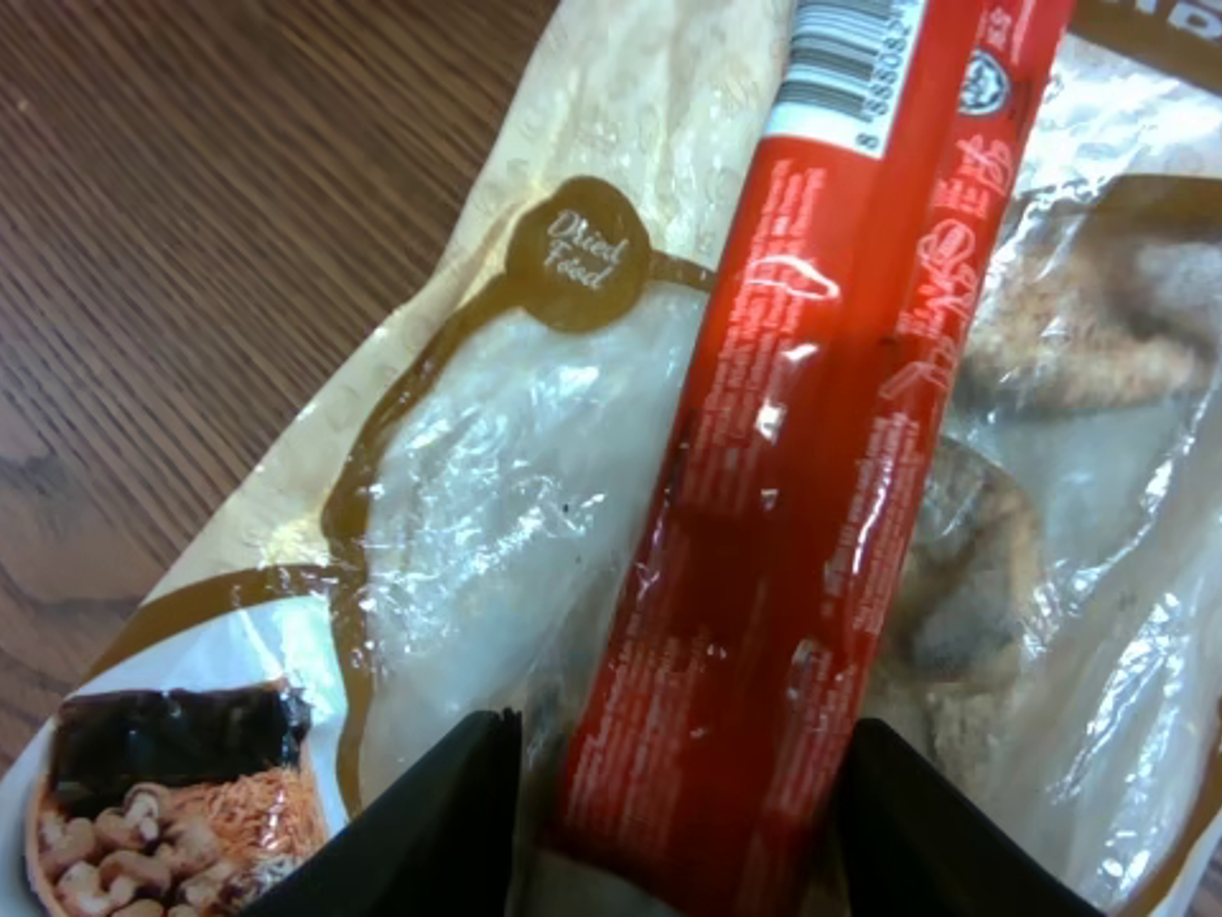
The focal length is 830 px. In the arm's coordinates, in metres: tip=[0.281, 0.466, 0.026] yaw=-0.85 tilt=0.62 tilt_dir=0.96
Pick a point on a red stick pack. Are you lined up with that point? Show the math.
Red stick pack: at (709, 739)
Where the gripper would land if it went straight down: (681, 758)
Offset right in the image ≈ 0.005 m
Offset up in the image ≈ 0.004 m
Image right, in the arm's axes = (cos(yaw), sin(yaw)) = (cos(-0.85), sin(-0.85)) = (0.660, -0.751)
Image up, in the arm's axes = (-sin(yaw), cos(yaw)) = (0.751, 0.660)
Move = offset right * image right + offset up * image up = 0.005 * (0.660, -0.751) + 0.004 * (0.751, 0.660) = (0.006, -0.001) m
Goal = tip + move = (0.281, 0.466) + (0.006, -0.001) = (0.287, 0.465) m
Distance to move = sqrt(0.006^2 + (-0.001)^2) = 0.006 m
Lined up (within 0.02 m)? 0.006 < 0.02, so yes
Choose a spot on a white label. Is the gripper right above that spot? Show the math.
White label: at (851, 39)
Where the gripper would land if it went straight down: (681, 758)
Offset right in the image ≈ 0.022 m
Offset up in the image ≈ 0.086 m
Image right, in the arm's axes = (cos(yaw), sin(yaw)) = (cos(-0.85), sin(-0.85)) = (0.660, -0.751)
Image up, in the arm's axes = (-sin(yaw), cos(yaw)) = (0.751, 0.660)
Move = offset right * image right + offset up * image up = 0.022 * (0.660, -0.751) + 0.086 * (0.751, 0.660) = (0.079, 0.040) m
Goal = tip + move = (0.281, 0.466) + (0.079, 0.040) = (0.360, 0.506) m
Distance to move = sqrt(0.079^2 + 0.040^2) = 0.089 m
Lined up (within 0.02 m)? 0.089 >= 0.02, so no
